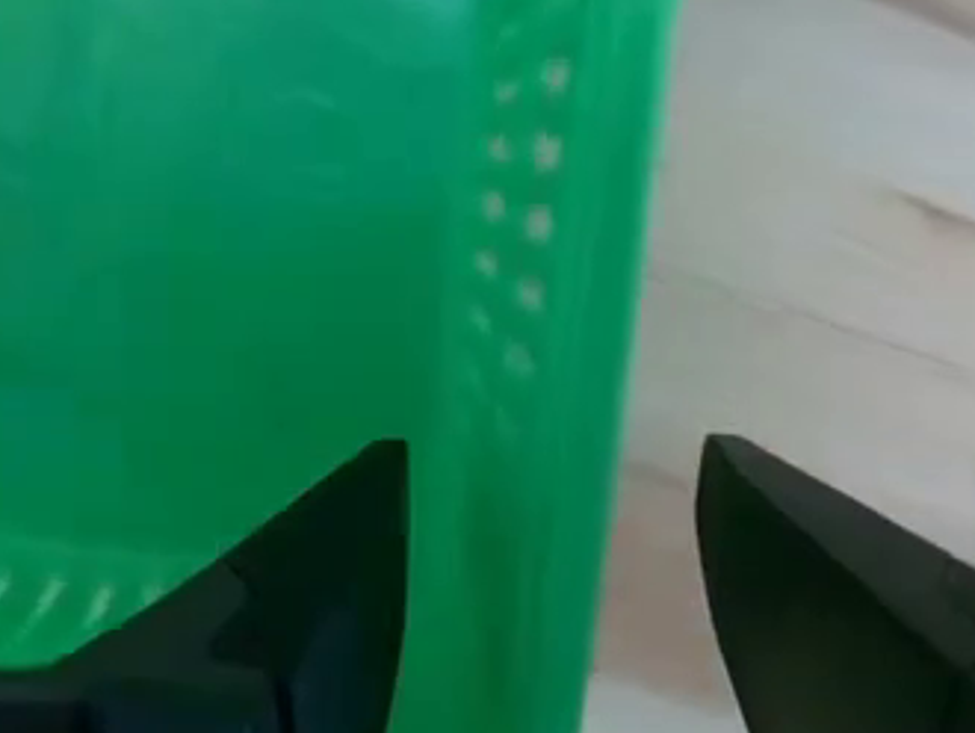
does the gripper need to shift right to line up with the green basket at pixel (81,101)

no

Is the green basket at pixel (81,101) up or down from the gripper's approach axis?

up

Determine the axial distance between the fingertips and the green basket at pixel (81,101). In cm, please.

4.2

